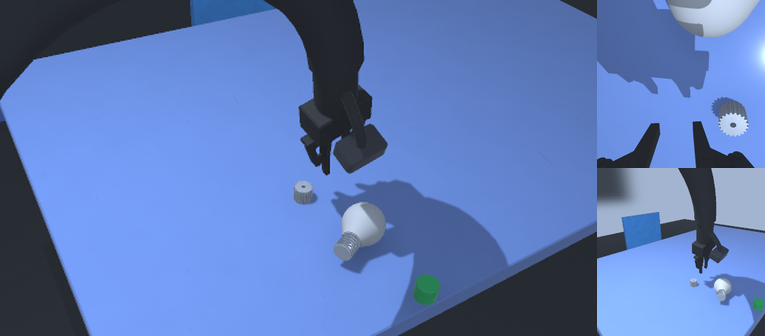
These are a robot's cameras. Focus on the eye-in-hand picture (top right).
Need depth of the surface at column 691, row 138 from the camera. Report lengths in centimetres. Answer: 17.8cm
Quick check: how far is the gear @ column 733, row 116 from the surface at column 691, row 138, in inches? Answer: 2.9in
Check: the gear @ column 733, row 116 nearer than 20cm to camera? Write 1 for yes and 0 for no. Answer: 1
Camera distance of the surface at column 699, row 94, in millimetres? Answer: 151mm
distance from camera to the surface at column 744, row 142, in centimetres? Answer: 15.9cm
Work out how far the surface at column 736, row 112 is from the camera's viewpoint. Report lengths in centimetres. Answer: 12.6cm
